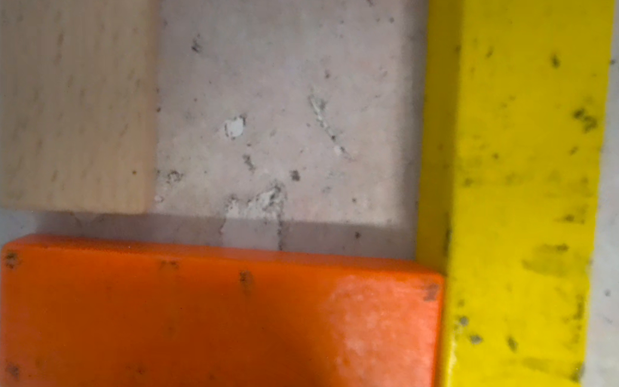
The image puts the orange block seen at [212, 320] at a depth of 7.9 centimeters.
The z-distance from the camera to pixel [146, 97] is 7.1 centimeters.
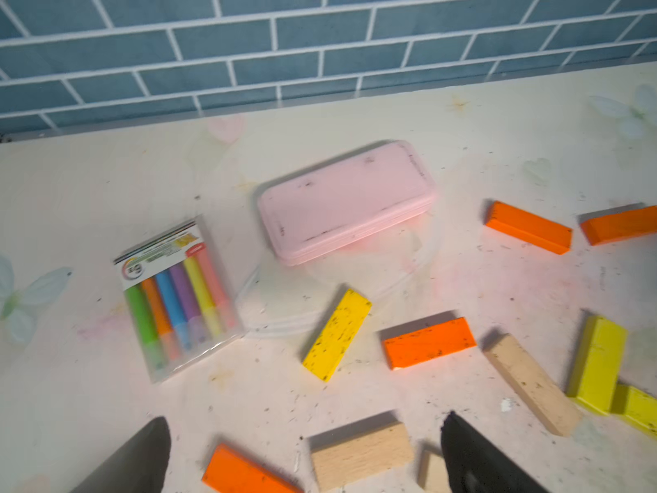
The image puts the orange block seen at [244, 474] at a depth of 22.5 centimeters.
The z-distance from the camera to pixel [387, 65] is 41.6 centimeters.
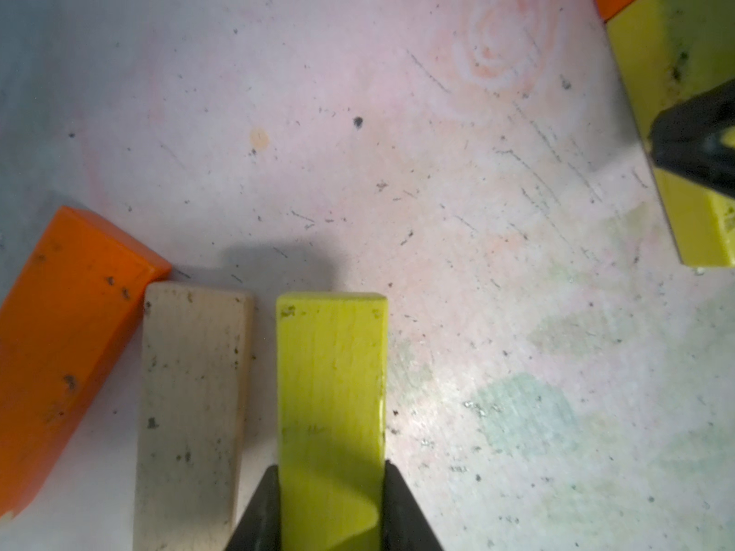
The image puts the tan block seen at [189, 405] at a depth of 8.1 centimeters.
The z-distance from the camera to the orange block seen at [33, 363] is 7.2 centimeters.
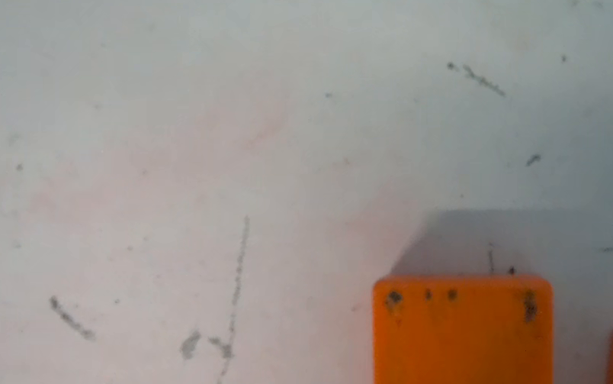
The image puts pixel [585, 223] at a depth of 8.4 centimeters.
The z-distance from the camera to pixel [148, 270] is 10.5 centimeters.
